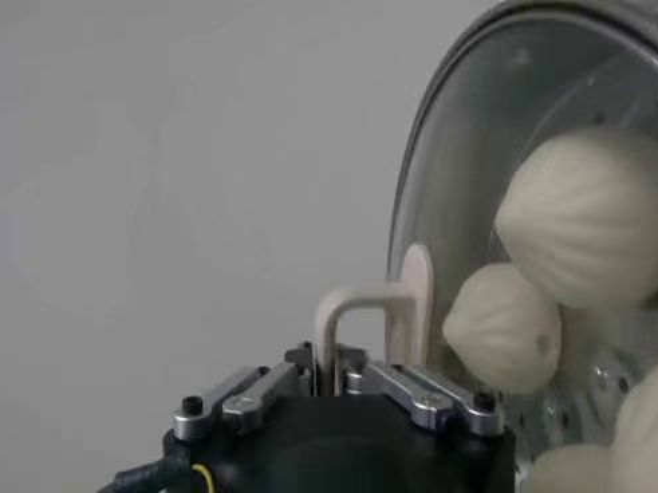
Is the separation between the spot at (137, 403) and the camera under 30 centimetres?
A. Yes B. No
B.
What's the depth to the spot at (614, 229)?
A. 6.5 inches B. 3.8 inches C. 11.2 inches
A.
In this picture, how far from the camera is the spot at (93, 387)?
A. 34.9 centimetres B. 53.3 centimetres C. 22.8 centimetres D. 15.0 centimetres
B.
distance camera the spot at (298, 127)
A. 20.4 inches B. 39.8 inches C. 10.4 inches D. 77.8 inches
A.
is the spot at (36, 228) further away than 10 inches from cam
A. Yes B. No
A.
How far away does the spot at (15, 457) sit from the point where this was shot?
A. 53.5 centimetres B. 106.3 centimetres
A.
